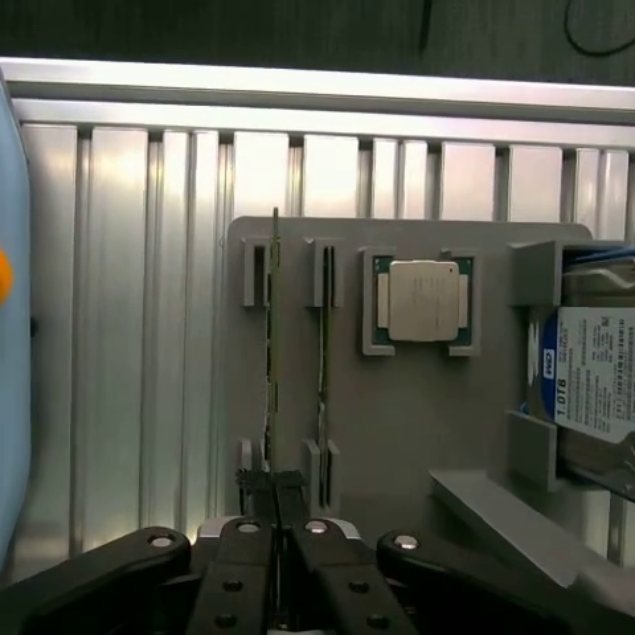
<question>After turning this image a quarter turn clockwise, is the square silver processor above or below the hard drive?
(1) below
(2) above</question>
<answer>2</answer>
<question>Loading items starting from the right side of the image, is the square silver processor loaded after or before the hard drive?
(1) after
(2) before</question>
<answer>1</answer>
